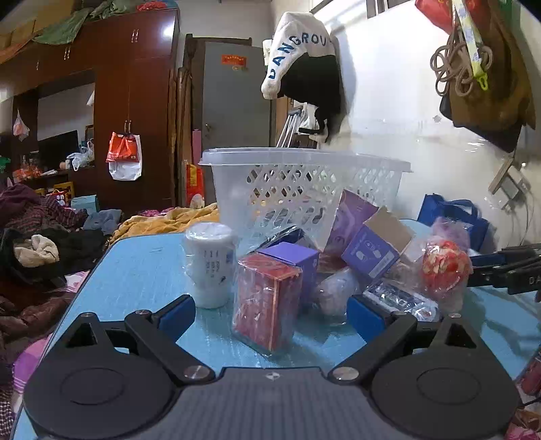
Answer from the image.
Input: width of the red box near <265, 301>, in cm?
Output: 4 cm
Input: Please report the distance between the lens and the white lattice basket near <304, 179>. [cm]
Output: 27 cm
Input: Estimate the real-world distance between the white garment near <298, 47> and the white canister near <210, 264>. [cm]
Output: 135 cm
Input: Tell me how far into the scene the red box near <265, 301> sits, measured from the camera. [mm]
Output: 153 mm
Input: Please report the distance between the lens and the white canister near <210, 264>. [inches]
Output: 7 in
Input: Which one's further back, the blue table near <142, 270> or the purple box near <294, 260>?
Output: the blue table
